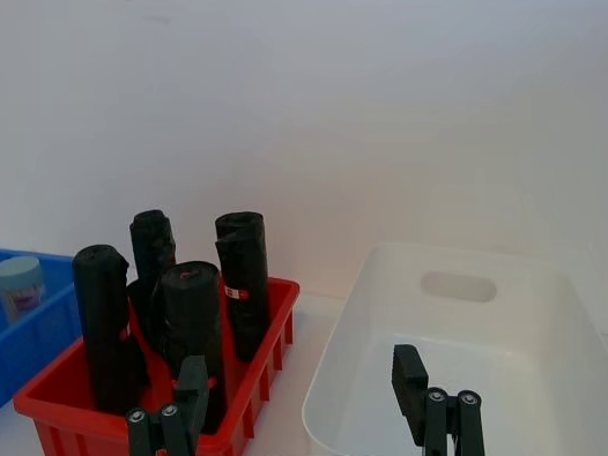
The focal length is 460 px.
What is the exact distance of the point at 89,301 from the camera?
36.1 centimetres

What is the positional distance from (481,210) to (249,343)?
11.74 inches

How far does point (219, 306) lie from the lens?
0.347 metres

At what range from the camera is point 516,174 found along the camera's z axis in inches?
19.61

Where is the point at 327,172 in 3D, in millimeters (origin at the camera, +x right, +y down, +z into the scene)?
(28, -67, 553)

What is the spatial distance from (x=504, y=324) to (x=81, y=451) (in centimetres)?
41.7

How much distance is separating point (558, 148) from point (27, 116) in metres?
0.680

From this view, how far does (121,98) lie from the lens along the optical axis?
0.583m

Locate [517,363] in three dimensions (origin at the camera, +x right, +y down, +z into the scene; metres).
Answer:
(0.220, 0.140, 0.476)

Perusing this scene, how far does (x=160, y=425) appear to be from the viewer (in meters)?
0.141

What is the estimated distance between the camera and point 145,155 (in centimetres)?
60.8

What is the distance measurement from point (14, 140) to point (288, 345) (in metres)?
0.505

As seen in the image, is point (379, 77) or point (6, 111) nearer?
point (379, 77)

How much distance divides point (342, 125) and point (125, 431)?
37.6 cm

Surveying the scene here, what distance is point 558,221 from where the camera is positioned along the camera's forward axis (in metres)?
0.506

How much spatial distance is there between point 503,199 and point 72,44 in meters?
0.562

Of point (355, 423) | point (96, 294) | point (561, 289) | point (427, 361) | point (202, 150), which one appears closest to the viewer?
point (96, 294)

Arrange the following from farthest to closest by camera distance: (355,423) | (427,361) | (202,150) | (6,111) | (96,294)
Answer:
(6,111), (202,150), (427,361), (355,423), (96,294)

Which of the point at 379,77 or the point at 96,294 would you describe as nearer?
the point at 96,294

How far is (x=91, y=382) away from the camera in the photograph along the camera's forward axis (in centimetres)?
39.5

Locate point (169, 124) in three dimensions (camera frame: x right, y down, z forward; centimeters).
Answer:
(-17.4, -13.4, 58.0)

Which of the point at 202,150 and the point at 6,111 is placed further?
the point at 6,111

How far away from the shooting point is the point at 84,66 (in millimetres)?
577
